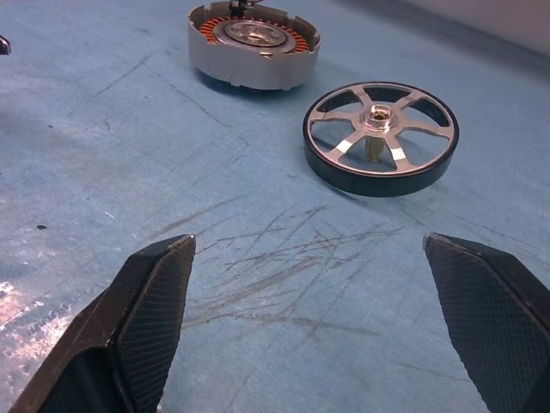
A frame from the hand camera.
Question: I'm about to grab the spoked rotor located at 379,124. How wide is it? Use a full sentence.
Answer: The width of the spoked rotor located at 379,124 is 0.083 m.

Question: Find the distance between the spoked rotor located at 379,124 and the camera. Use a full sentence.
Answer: The spoked rotor located at 379,124 has a depth from the camera of 0.185 m.

